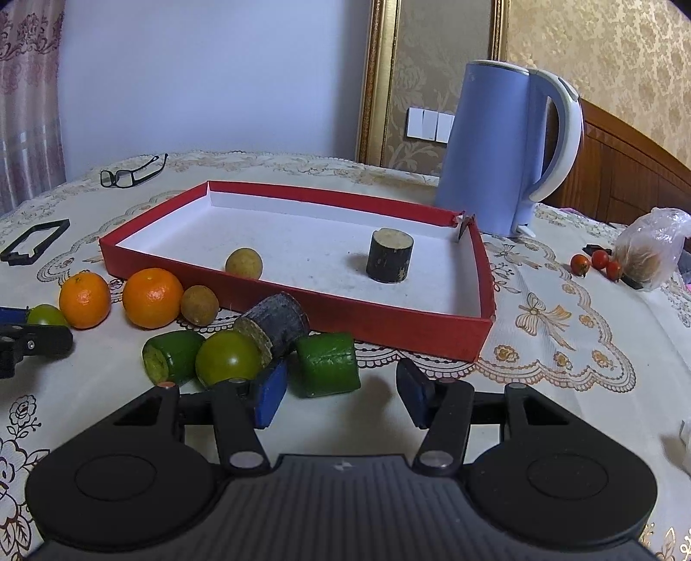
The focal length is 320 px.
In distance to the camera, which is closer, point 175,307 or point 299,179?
point 175,307

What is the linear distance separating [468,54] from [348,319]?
3.037 feet

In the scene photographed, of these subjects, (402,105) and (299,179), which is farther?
(402,105)

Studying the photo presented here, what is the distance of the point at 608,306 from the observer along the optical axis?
0.260 metres

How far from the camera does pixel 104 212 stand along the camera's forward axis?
0.362 m

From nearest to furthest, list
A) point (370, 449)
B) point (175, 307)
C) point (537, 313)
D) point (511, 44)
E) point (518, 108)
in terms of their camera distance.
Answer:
point (370, 449), point (175, 307), point (537, 313), point (518, 108), point (511, 44)

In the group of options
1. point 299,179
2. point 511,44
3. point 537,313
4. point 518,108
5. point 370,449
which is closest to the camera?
point 370,449

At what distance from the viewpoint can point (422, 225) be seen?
0.337m

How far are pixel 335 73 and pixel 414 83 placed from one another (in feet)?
0.794

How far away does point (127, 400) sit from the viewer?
5.52 inches

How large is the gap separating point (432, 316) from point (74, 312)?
0.234 meters

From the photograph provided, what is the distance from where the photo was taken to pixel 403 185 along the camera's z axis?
20.82 inches

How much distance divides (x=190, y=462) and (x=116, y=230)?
10.66 inches

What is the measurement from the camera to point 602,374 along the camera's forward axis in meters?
0.180

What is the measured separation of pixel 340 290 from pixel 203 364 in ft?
0.420

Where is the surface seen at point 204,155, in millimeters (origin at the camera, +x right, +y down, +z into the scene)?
(-324, -312, 665)

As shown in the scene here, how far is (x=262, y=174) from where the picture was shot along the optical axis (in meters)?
0.511

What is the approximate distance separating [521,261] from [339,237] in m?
0.205

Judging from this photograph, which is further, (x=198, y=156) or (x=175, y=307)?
(x=198, y=156)

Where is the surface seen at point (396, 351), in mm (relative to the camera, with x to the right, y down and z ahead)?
(34, 39, 197)

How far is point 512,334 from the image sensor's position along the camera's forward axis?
0.709 ft

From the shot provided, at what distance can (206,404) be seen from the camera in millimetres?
85

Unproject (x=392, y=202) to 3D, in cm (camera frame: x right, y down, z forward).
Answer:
(5.4, -9.2, 33.7)
